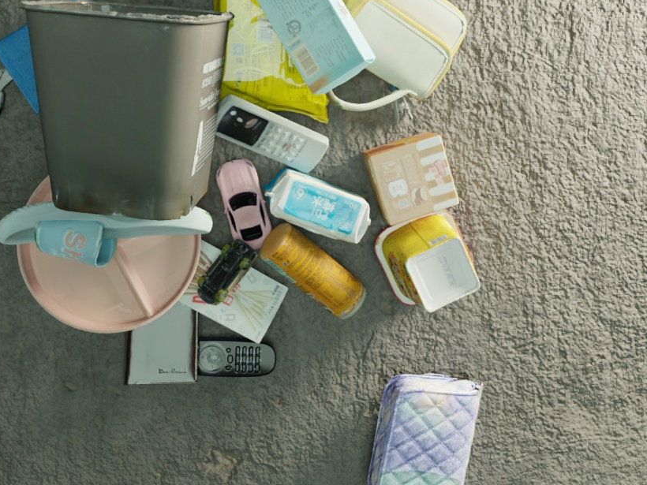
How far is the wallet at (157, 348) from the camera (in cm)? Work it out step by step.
Edge pixels: (176, 303), (176, 383)
True size ≈ 10.5 cm
Size in the image = 383 - 303 = 80 px
Focal length ≈ 720 px
Depth = focal length × true size / size in the image = 720 × 10.5 / 80 = 94.5 cm
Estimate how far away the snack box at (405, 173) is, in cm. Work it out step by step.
Edge pixels: (373, 190), (449, 166)
True size ≈ 10.4 cm
Size in the image = √((449 - 373)² + (190 - 166)²) = 80 px
Depth = focal length × true size / size in the image = 720 × 10.4 / 80 = 93.6 cm
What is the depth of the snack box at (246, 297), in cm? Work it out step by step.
Edge pixels: (195, 271), (276, 314)
True size ≈ 12.1 cm
Size in the image = √((276 - 195)² + (314 - 271)²) = 92 px
Depth = focal length × true size / size in the image = 720 × 12.1 / 92 = 94.7 cm
